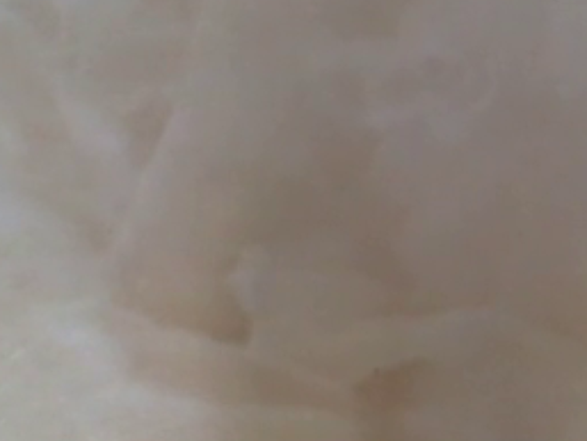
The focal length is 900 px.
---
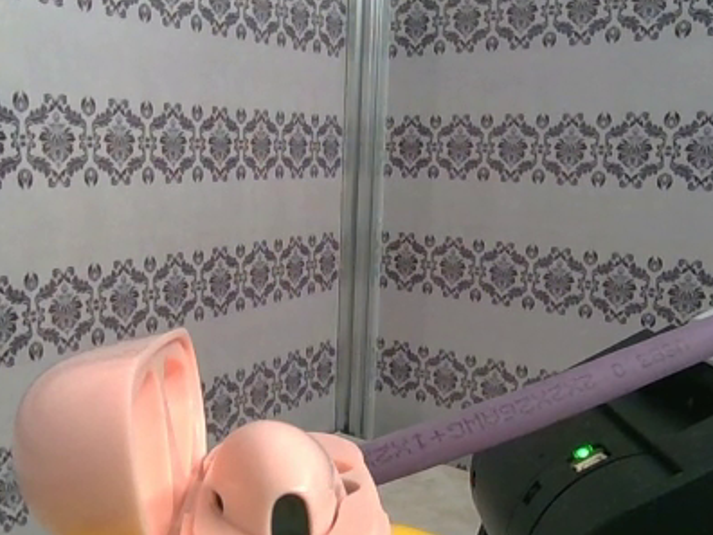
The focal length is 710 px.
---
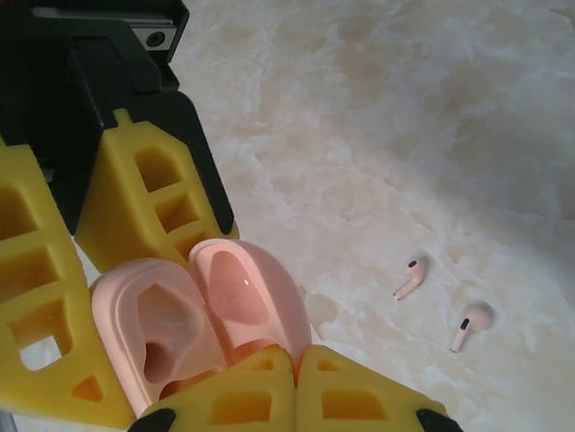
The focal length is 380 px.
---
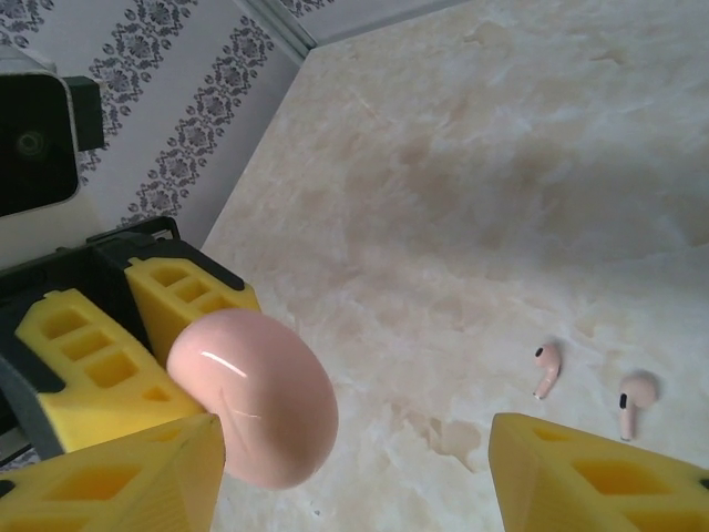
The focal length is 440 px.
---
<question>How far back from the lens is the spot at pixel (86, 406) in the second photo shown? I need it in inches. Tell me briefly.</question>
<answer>The camera is 2.5 inches from the spot at pixel (86, 406) in the second photo shown.</answer>
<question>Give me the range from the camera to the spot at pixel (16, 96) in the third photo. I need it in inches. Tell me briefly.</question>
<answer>3.4 inches, roughly.</answer>
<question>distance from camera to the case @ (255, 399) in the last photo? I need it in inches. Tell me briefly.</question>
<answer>Around 3.8 inches.</answer>
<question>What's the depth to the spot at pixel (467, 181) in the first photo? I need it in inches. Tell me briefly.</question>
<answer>Around 3.4 inches.</answer>
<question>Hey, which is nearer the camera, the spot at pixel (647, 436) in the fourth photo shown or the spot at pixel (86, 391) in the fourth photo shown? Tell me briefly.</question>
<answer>the spot at pixel (86, 391) in the fourth photo shown</answer>
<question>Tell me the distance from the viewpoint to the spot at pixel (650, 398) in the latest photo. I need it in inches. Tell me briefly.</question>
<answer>I'd say 8.9 inches.</answer>
